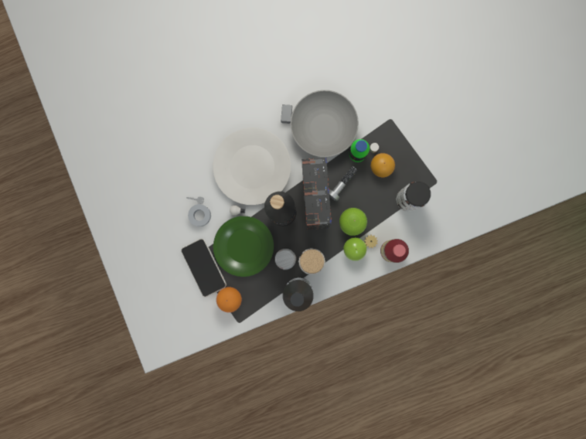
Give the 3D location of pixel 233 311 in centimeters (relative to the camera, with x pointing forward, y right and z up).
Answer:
(142.9, -16.1, -24.9)

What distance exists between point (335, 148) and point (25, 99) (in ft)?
4.909

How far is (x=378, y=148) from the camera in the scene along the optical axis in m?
1.466

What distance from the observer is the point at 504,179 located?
147.5cm

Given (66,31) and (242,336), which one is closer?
(66,31)

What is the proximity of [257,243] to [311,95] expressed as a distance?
1.435 feet

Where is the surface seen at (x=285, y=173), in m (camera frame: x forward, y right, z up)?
(1.475, -0.021, 0.129)

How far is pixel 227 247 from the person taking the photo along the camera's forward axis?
1.477 m

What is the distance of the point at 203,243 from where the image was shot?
1476 mm

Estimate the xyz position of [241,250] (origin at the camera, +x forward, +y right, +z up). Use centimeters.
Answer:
(147.6, -14.4, -8.8)

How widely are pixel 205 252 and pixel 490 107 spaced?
2.958 feet

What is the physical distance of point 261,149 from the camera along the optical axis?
1.495 metres

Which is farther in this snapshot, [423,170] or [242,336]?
[242,336]

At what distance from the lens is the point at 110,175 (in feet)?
4.938

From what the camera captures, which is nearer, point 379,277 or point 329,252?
point 329,252

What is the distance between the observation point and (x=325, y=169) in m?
1.281

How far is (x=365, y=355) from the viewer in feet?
6.960

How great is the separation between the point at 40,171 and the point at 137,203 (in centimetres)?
95.7

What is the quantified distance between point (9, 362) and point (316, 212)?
5.323 feet

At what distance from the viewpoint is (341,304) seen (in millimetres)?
2139

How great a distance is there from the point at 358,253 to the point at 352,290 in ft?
2.485
